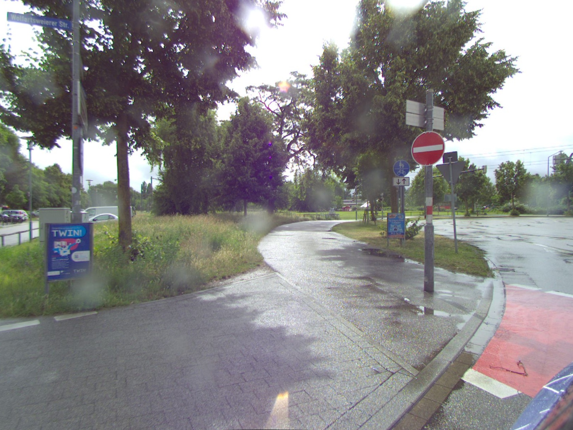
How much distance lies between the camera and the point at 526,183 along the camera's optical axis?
2287 inches

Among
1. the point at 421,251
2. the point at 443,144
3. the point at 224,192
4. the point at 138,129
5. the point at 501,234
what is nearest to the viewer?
the point at 443,144

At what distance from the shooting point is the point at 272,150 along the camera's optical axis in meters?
26.0

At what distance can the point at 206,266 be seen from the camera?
8.09m

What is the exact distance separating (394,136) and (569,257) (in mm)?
6187

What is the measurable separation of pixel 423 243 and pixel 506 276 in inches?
223

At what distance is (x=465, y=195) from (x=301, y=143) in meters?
53.0

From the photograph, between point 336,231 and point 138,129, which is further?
point 336,231

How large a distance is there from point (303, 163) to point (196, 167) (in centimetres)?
1020

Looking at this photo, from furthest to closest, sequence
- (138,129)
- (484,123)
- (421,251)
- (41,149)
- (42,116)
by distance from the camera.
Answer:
(484,123), (421,251), (138,129), (41,149), (42,116)

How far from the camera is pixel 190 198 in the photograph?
3092cm

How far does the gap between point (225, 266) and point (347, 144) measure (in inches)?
309

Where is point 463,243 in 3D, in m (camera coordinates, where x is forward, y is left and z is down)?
(13.31, -6.44, 0.99)

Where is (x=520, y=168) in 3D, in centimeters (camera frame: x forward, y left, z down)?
(6014, -3816, -731)

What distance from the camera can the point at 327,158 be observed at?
14.4m

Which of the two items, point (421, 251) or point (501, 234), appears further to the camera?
point (501, 234)

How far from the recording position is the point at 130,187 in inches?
362

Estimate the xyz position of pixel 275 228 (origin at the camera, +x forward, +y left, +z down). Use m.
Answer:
(21.98, 0.69, 0.78)

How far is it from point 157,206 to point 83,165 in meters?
28.0

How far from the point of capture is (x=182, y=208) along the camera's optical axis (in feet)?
109

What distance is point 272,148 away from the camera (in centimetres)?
2583

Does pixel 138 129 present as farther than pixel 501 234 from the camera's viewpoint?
No

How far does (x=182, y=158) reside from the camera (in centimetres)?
2929
